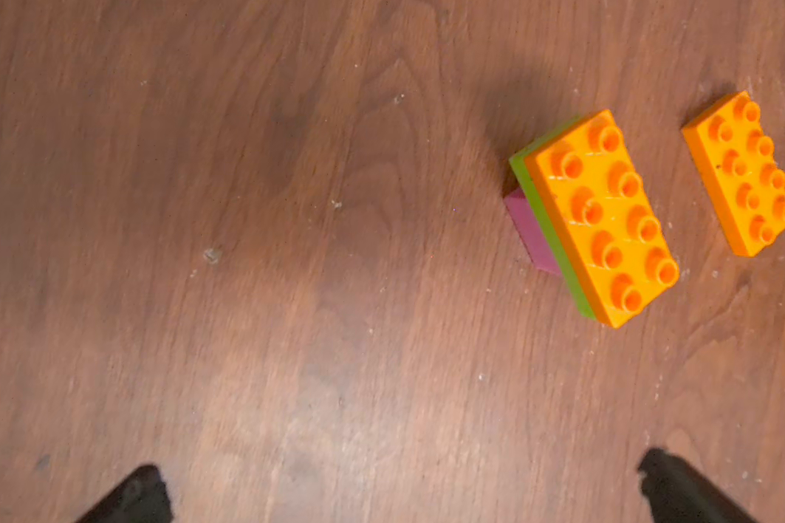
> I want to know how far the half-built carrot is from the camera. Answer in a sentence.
The depth is 163 millimeters.
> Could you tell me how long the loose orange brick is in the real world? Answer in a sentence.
It's 64 millimeters long.
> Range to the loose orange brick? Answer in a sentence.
The loose orange brick sits about 215 millimeters away.
